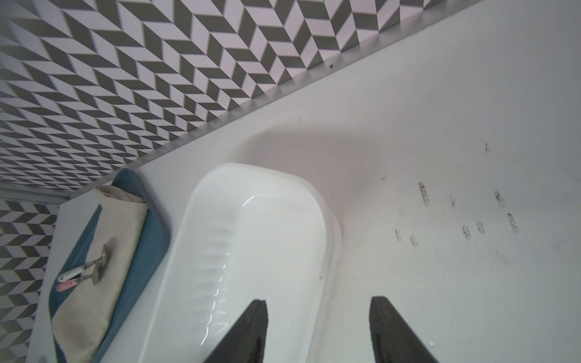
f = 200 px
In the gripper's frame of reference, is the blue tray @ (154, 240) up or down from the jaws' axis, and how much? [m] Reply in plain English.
For the arm to point straight at the blue tray @ (154, 240), its up/down shift in the tool frame is 0.120 meters down.
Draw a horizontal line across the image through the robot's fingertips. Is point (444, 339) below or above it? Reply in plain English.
Point (444, 339) appears below the robot's fingertips in the image.
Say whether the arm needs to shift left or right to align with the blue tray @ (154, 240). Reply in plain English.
To center on the blue tray @ (154, 240), the arm must translate left.
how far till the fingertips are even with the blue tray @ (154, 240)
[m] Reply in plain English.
Along where the gripper points, the separation between its tips and the blue tray @ (154, 240) is 0.184 meters.
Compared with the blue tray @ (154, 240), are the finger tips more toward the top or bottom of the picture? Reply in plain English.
The finger tips are closer to the bottom edge than the blue tray @ (154, 240).
